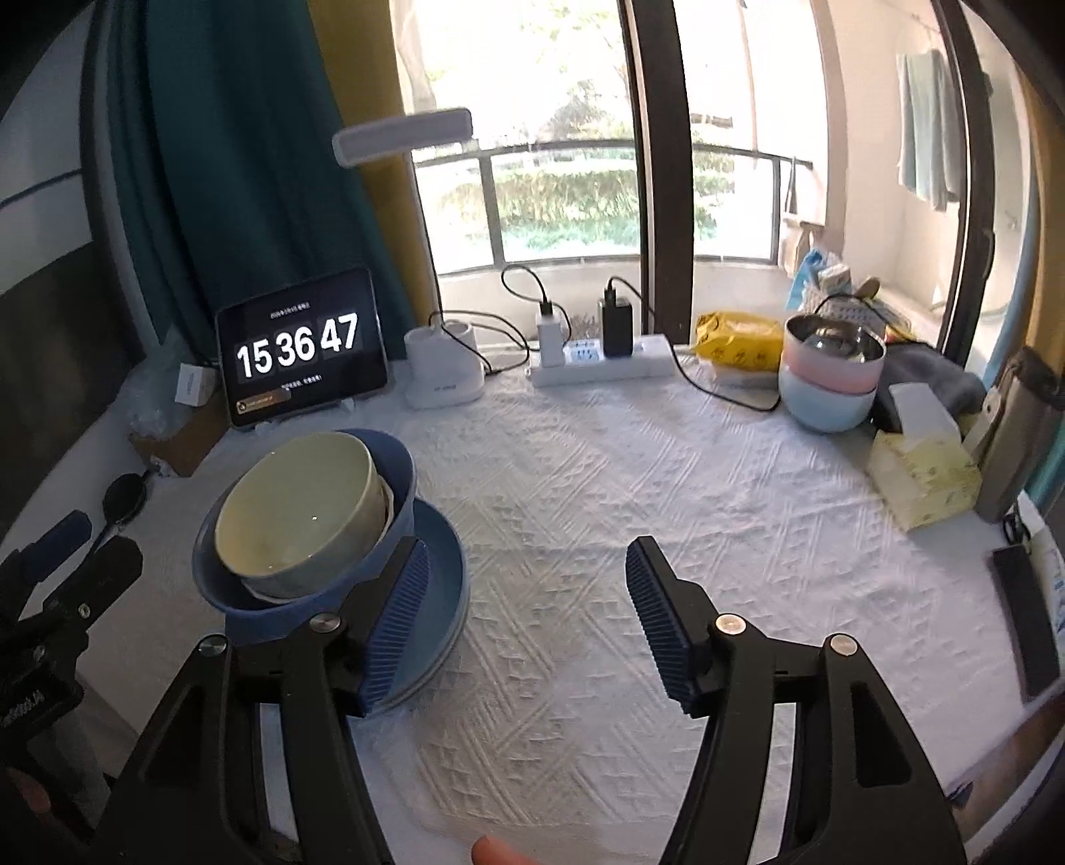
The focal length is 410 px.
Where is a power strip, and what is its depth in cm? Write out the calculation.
Location: (586, 364)
Edge pixels: (528, 366), (672, 354)
Apparent span = √((672 − 528)² + (366 − 354)²) = 144 px
Actual span ≈ 18.2 cm
Depth = focal length × actual span / apparent span = 410 × 18.2 / 144 = 51.8 cm
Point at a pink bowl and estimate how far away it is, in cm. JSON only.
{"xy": [826, 370], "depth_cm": 30.7}
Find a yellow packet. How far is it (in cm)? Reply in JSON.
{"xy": [741, 341], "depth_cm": 43.2}
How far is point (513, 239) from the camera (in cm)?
187.0
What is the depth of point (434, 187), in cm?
170.1
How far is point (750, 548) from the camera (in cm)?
27.6
